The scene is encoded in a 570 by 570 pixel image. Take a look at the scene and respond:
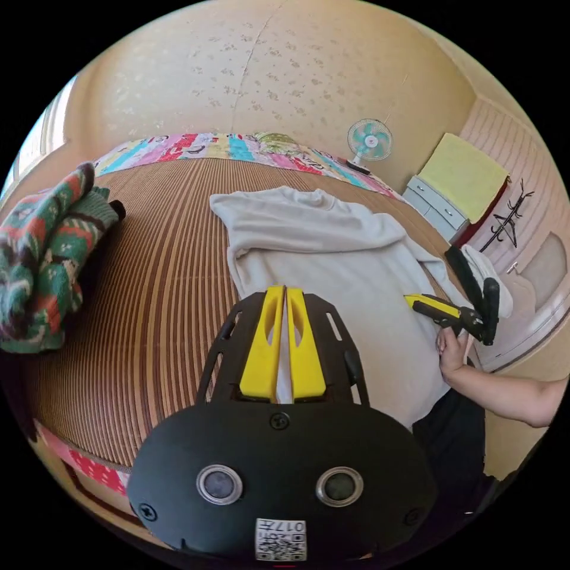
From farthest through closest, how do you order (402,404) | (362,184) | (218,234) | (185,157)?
(362,184) → (185,157) → (218,234) → (402,404)

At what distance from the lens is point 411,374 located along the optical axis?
0.730ft

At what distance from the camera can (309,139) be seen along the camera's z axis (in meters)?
1.164

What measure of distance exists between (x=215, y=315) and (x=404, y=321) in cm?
34.4

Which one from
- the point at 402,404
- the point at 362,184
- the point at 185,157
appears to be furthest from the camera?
the point at 362,184

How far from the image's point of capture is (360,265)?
34.8 centimetres

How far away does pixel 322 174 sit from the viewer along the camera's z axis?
767 millimetres

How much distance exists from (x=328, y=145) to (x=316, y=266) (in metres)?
1.683

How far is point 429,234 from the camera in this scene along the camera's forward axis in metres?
0.737

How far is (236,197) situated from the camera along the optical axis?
1.069 feet

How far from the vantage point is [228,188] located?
0.418 m

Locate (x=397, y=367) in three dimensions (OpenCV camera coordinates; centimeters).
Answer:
(18.6, 12.8, 22.6)

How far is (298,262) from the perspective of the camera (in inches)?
11.95

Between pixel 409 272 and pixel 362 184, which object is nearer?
pixel 409 272

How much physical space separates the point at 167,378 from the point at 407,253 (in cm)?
58.5

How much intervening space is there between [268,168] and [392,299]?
695 millimetres

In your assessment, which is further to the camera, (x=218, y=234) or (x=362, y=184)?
(x=362, y=184)

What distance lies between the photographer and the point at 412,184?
5.330 ft

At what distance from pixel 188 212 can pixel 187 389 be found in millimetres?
340

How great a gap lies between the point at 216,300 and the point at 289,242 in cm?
16.9

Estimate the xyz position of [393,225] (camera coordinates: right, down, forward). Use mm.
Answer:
(327, -197, 426)

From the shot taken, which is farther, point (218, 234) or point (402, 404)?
point (218, 234)

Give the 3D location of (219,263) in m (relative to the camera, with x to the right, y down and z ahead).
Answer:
(-0.108, -0.043, 0.257)
